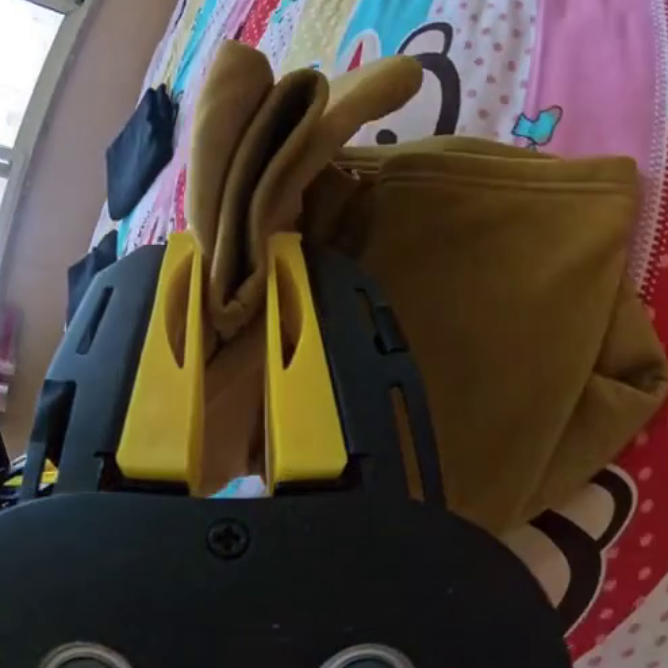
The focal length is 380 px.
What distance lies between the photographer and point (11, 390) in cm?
123.4

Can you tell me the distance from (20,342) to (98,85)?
112.6 centimetres

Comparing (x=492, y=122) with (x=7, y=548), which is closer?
(x=7, y=548)

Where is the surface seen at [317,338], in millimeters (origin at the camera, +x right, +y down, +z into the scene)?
(-4, 1, 86)

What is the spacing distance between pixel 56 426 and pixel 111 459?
0.54 inches

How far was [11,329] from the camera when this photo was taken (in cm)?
117.1

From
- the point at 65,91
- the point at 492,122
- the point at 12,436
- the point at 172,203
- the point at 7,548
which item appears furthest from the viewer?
the point at 12,436

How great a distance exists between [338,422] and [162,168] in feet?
2.376

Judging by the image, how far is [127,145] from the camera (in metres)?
0.700

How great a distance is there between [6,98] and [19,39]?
271mm

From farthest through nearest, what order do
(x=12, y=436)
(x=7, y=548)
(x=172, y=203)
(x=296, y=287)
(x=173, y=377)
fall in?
(x=12, y=436) → (x=172, y=203) → (x=296, y=287) → (x=173, y=377) → (x=7, y=548)

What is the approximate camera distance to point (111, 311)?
7.7cm

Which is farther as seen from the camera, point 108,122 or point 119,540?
point 108,122

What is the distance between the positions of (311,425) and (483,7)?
0.331 m

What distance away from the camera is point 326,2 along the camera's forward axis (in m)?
0.345

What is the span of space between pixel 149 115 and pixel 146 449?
80.1 centimetres

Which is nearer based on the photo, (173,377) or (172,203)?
(173,377)

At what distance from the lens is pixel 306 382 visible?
0.079 metres

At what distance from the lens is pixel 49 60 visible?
36.83 inches

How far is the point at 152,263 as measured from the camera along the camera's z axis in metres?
0.090

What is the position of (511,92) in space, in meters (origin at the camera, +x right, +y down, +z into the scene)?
(0.133, -0.151, 0.215)

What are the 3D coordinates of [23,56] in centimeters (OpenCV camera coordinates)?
(-122.5, -110.5, 87.5)

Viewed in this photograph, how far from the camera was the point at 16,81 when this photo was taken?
909 mm
